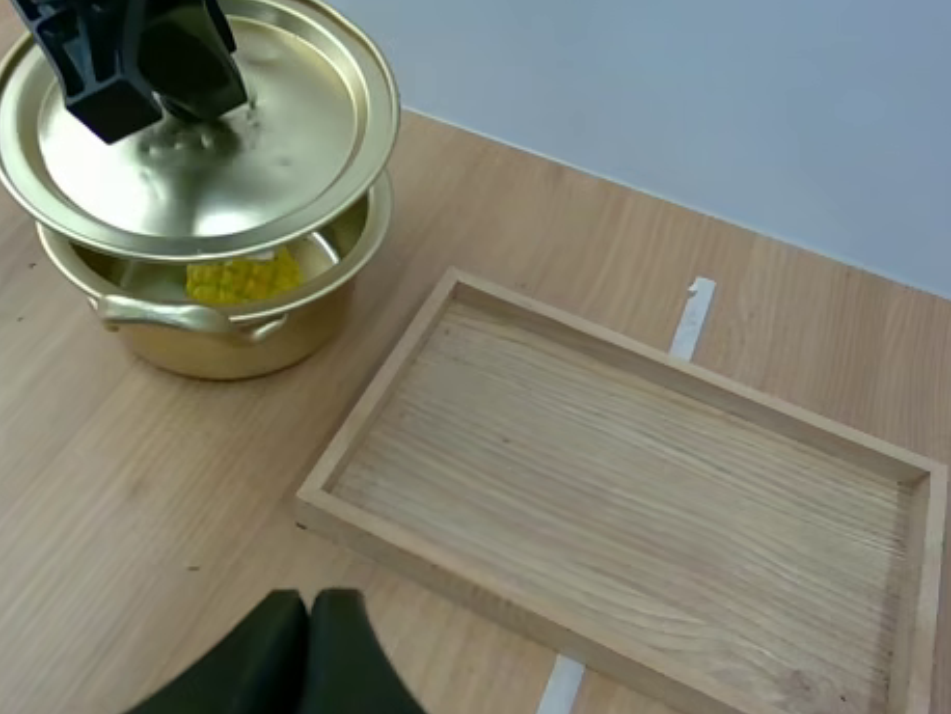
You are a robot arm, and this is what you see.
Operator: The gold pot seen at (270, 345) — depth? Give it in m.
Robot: Around 0.377 m.
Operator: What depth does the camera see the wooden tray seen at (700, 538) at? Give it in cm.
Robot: About 36.0 cm from the camera.
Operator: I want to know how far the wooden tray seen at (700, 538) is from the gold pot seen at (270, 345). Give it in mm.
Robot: Straight line: 215 mm.
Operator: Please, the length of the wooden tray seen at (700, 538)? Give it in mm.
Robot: It's about 259 mm long.
